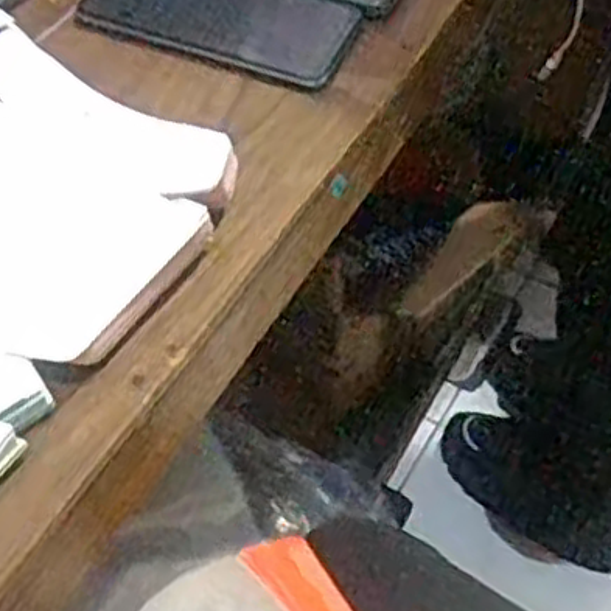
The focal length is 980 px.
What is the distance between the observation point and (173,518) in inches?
32.43

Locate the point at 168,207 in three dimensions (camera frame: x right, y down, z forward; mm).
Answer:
(-66, -47, 468)

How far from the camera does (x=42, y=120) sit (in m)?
0.500

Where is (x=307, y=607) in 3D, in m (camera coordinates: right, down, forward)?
(0.000, 0.133, 0.441)

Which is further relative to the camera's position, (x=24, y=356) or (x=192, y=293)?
(x=192, y=293)

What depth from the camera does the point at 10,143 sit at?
0.498 meters

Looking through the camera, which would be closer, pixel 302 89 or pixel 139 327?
pixel 139 327

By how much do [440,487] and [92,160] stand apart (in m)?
0.863

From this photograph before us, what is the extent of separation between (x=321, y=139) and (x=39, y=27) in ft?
0.625

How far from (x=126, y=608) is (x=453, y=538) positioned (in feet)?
1.797

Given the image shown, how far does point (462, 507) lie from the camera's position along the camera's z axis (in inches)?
48.90

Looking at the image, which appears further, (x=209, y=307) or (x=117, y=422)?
(x=209, y=307)

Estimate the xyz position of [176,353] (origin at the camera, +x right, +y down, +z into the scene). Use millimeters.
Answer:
(-60, 23, 457)

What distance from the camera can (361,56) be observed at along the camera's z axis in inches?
22.34

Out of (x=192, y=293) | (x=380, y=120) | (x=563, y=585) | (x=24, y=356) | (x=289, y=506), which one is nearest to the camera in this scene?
(x=24, y=356)

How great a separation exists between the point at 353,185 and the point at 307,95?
2.31 inches

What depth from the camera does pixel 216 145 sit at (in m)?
0.476

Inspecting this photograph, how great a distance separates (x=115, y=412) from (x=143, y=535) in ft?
1.309

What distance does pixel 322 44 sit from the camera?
1.904ft

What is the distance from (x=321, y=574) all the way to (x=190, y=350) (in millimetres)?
119

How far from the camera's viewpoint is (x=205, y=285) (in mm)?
486

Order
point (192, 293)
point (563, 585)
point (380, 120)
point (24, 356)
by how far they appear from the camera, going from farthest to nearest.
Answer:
1. point (563, 585)
2. point (380, 120)
3. point (192, 293)
4. point (24, 356)

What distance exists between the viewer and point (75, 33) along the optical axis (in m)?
0.581
